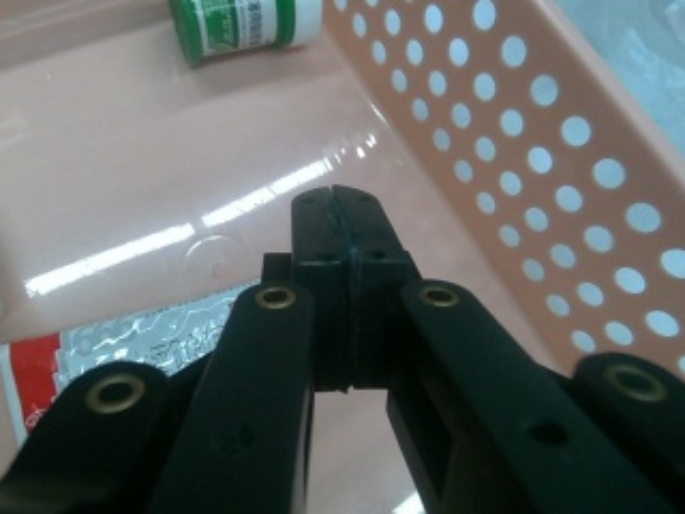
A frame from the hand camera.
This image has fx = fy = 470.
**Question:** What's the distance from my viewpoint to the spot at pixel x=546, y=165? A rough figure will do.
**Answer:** 0.15 metres

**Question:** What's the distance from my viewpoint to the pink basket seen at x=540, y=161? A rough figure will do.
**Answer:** 0.15 metres

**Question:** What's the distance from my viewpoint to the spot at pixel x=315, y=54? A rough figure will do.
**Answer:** 0.21 metres

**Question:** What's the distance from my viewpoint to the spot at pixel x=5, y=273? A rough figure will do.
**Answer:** 0.15 metres

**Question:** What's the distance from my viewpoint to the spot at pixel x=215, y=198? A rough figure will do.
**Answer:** 0.18 metres

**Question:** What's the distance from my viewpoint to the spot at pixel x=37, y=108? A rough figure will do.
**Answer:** 0.17 metres

